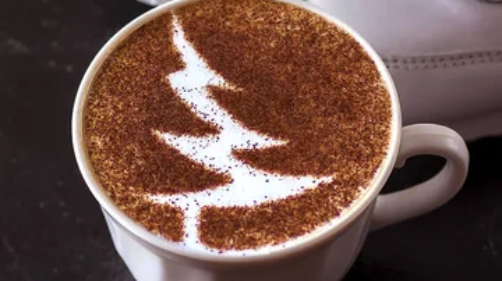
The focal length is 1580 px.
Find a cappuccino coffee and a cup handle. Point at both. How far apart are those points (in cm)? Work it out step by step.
Cappuccino coffee: pixel (236, 124), depth ~ 45.7 cm
Cup handle: pixel (430, 187), depth ~ 46.8 cm
Gap in the image plane ~ 6.1 cm
Depth gap = 46.8 - 45.7 = 1.1 cm
Straight-line distance = sqrt(gap in the image plane**2 + depth gap**2) = sqrt(6.1**2 + 1.1**2) = 6.2 cm
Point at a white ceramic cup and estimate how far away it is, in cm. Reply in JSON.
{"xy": [296, 258], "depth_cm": 43.0}
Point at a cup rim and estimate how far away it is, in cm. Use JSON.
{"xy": [258, 253], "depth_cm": 42.6}
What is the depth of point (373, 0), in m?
0.514
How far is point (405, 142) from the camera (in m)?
0.447
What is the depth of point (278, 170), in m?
0.445
